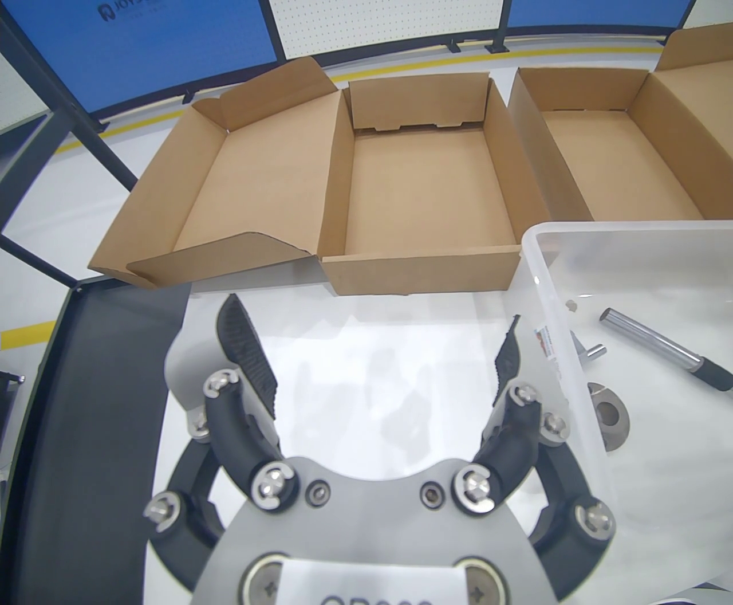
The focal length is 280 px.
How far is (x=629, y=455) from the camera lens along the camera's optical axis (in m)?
0.21

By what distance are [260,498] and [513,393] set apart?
74mm

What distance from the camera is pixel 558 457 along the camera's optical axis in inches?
2.98

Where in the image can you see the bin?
(550, 268)

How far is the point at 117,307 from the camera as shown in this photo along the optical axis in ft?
1.27

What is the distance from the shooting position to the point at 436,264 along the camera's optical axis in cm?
24.5

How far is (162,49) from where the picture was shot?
0.82 m

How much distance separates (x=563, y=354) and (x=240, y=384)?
0.625ft

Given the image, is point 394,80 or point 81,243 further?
point 81,243

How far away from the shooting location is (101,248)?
26.7 centimetres

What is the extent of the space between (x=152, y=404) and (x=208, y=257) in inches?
7.43

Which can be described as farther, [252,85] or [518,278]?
[252,85]

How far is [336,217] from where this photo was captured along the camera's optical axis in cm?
31.5

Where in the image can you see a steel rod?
(665, 346)

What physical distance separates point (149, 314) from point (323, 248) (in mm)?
279

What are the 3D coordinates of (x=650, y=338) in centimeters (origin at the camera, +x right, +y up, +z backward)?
(27.0, -3.2, -23.8)

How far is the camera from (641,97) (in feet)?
1.22

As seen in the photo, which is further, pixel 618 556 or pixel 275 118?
pixel 275 118

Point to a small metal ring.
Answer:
(610, 417)

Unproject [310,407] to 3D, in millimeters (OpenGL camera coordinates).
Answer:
(-47, -95, -255)
